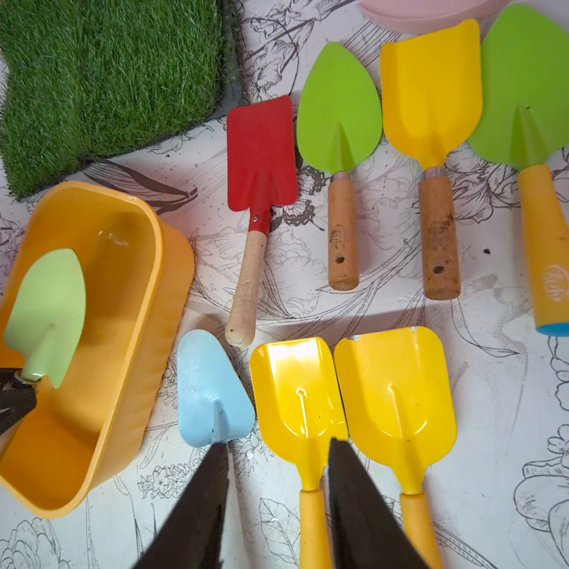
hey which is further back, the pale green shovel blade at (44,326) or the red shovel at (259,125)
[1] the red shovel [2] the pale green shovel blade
[1]
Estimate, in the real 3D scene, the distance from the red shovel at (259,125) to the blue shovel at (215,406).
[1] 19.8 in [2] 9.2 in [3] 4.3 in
[2]
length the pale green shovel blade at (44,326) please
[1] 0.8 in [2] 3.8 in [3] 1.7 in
[2]
